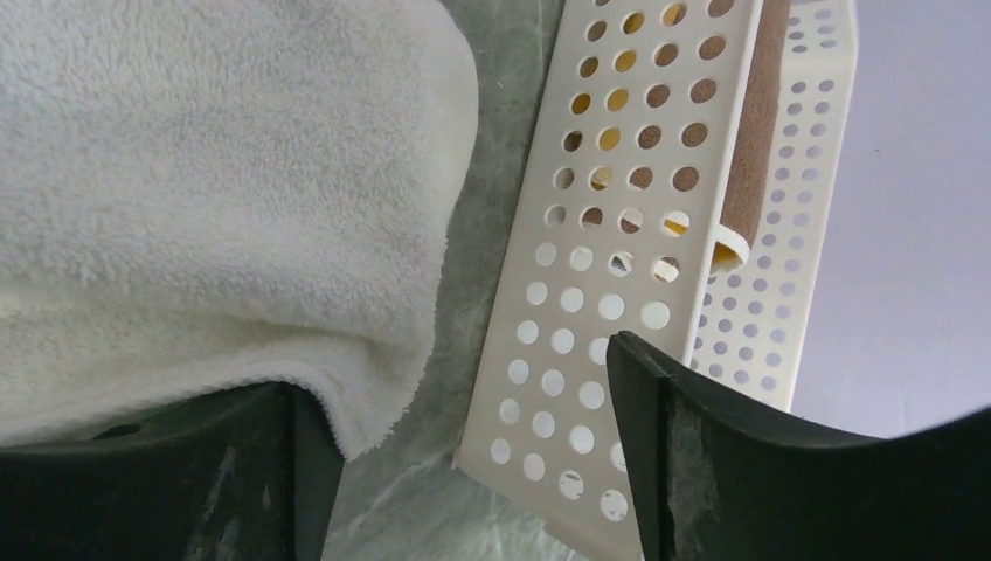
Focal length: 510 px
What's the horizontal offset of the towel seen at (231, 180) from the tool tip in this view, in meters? left 0.053 m
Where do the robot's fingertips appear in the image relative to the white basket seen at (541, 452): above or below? above
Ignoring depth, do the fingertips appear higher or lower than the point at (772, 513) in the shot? higher
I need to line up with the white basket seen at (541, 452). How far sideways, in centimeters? right 1.8 cm
